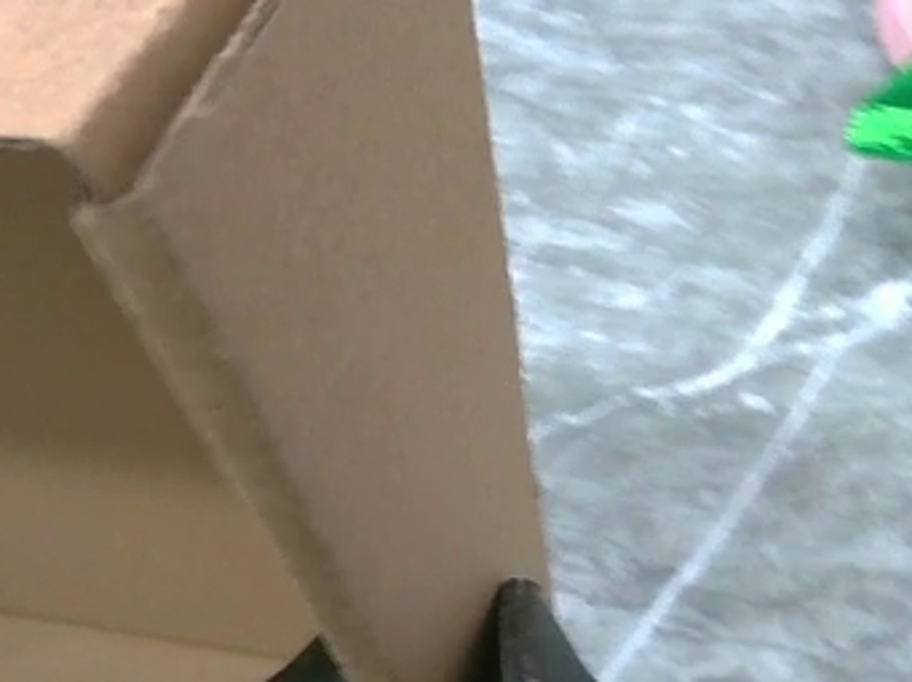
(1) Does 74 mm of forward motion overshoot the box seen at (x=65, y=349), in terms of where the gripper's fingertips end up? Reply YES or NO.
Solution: YES
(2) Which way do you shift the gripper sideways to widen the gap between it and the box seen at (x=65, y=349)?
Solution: right
